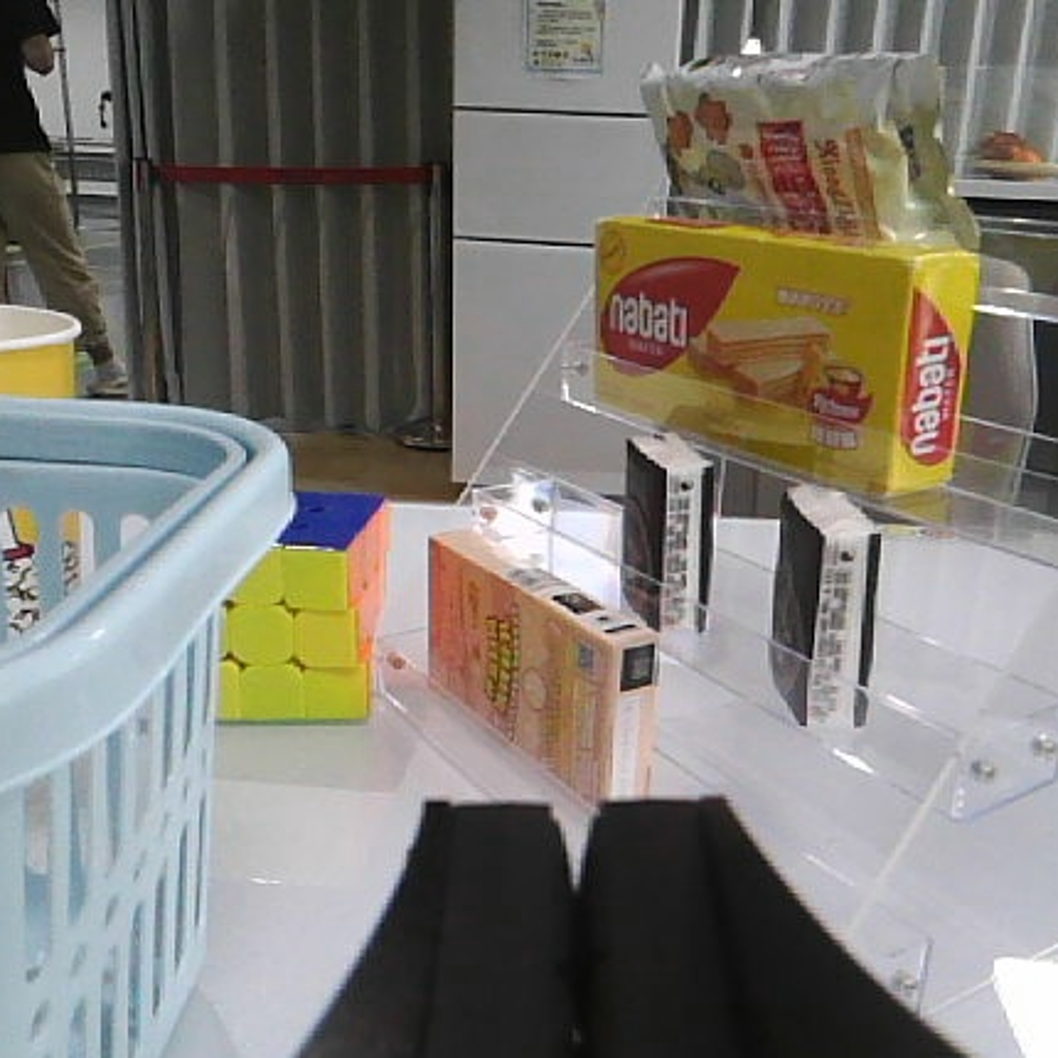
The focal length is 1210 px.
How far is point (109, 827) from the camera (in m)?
0.29
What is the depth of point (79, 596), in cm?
23.6
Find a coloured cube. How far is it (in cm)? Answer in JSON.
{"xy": [301, 621], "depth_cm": 55.8}
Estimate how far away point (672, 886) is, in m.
0.10
